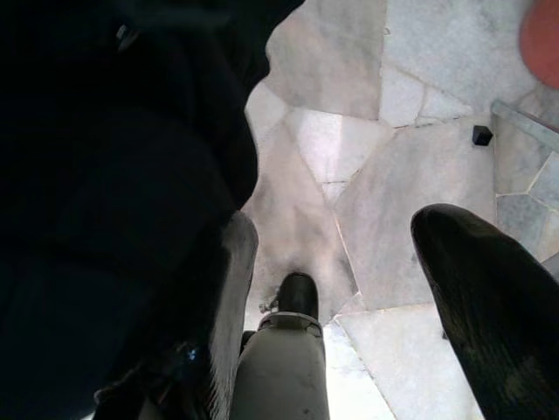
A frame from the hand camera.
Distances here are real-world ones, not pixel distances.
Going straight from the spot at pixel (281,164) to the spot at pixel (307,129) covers 7.9 cm.
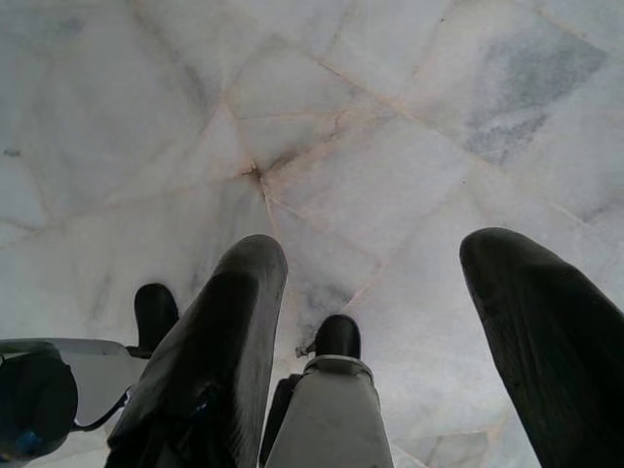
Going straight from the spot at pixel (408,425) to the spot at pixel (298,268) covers 30.8 cm.
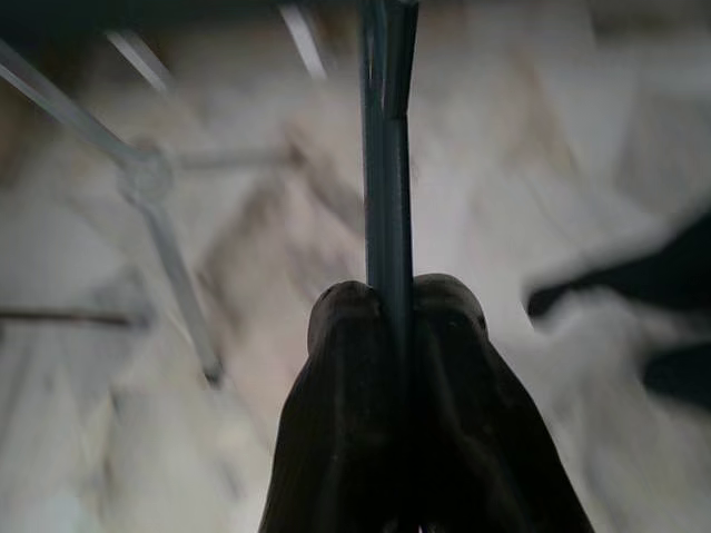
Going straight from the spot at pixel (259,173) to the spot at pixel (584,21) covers 69.5 cm.
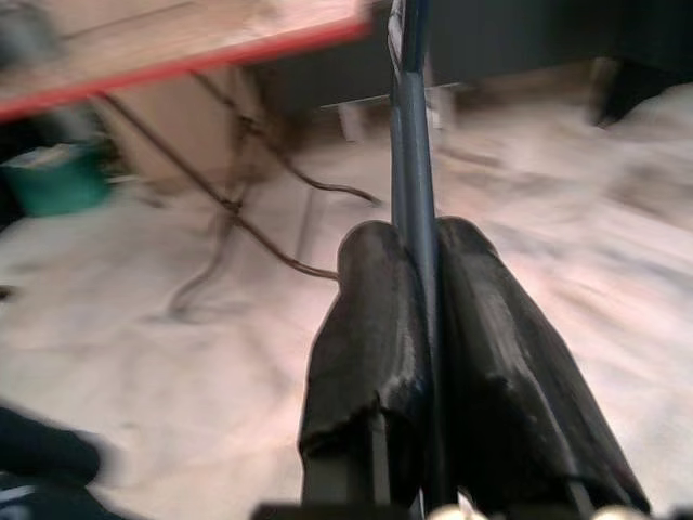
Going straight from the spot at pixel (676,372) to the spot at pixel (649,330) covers 10.0 cm.
